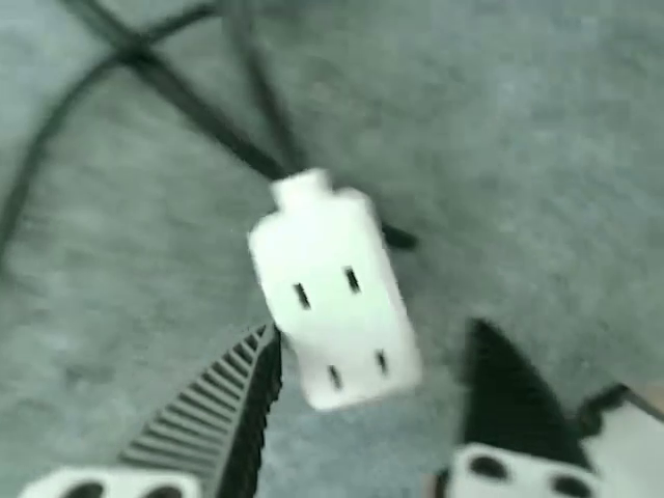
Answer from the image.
[request] What's the camera depth reading for the carpet at x=560, y=125? Reply in plain English.
[reply] The estimated depth of the carpet at x=560, y=125 from the camera is 13.7 centimeters.
[request] Depth of the outlet socket at x=332, y=296 from the viewer? Reply in plain English.
[reply] In this image, the depth of the outlet socket at x=332, y=296 is roughly 11.0 centimeters.
[request] In this picture, how far from the camera is the point at x=289, y=203? Reply in plain English.
[reply] The camera sees the point at x=289, y=203 at a depth of 10.8 centimeters.
[request] Give the depth of the point at x=574, y=442 relative to the camera. Reply in plain English.
[reply] The camera sees the point at x=574, y=442 at a depth of 8.0 centimeters.
